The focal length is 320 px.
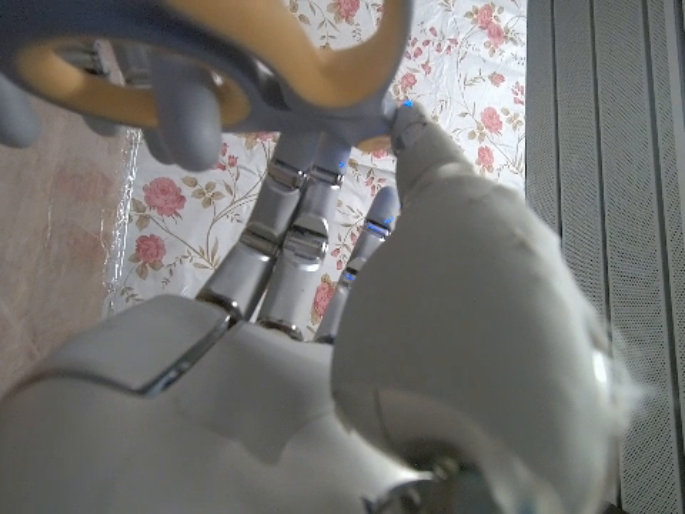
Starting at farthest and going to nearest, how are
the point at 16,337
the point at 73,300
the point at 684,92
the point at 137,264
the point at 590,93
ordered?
the point at 590,93 > the point at 684,92 > the point at 137,264 > the point at 73,300 > the point at 16,337

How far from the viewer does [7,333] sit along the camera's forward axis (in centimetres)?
33.0

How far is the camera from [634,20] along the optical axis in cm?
122.5

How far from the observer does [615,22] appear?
128.7cm

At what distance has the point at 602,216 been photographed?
124.8 cm

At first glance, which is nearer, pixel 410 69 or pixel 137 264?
pixel 137 264

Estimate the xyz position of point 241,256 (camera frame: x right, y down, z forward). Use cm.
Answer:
(-3.3, 0.0, 10.9)

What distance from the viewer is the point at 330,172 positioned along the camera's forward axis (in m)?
0.119

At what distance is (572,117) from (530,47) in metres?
0.535

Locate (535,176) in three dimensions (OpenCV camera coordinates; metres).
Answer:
(1.003, -0.382, 1.596)

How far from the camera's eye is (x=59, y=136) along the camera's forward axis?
15.26 inches

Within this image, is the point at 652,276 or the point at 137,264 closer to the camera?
the point at 137,264

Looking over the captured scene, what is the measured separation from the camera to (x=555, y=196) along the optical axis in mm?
1472

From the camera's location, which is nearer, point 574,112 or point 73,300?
point 73,300

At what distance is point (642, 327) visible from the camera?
107.1 centimetres

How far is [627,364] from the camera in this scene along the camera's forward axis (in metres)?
1.104

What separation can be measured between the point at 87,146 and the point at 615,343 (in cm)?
161.9

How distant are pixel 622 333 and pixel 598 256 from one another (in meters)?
0.294

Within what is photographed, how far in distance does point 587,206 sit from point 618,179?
0.473 ft

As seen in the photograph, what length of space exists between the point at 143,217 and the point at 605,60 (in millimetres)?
1773

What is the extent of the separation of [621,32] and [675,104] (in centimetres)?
40.6

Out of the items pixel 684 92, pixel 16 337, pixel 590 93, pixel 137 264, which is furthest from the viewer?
pixel 590 93

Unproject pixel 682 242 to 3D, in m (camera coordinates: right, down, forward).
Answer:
(1.133, -0.045, 0.991)
